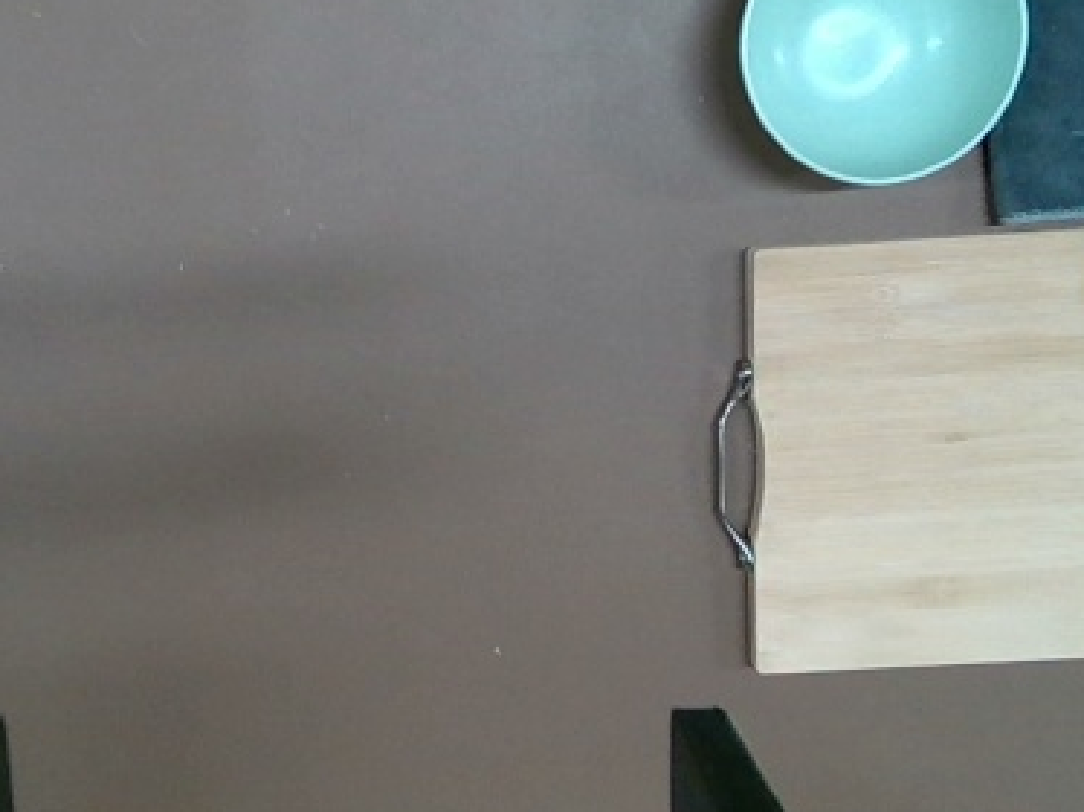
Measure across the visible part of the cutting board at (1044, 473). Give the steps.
Physical size: about 23.6 cm
Edge pixels: (1041, 229), (1047, 658)
Apparent size = sqrt((1047 - 1041)^2 + (658 - 229)^2) = 429 px
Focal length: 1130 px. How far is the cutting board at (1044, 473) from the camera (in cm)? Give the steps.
Depth = focal length * physical size / apparent size = 1130 * 23.6 / 429 = 62.2 cm
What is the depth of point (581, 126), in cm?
57.9
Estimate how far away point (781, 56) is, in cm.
55.6
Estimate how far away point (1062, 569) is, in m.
0.600
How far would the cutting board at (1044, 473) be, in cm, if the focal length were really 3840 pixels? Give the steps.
Depth = focal length * physical size / apparent size = 3840 * 23.6 / 429 = 211.2 cm
